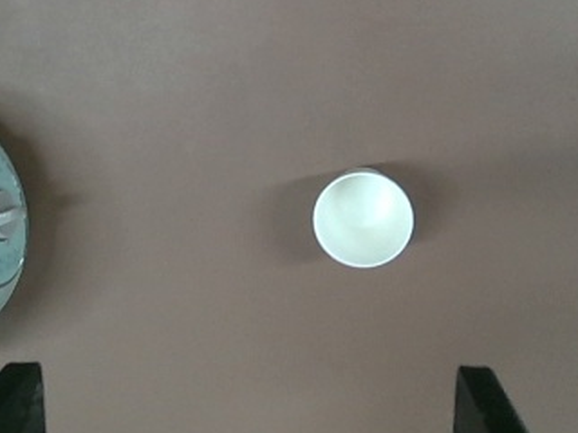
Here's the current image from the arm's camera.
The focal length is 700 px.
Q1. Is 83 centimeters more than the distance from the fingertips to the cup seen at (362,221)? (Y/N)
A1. Y.

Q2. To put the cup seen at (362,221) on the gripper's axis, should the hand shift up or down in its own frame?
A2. Down.

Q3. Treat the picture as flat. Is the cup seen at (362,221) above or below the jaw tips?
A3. Above.

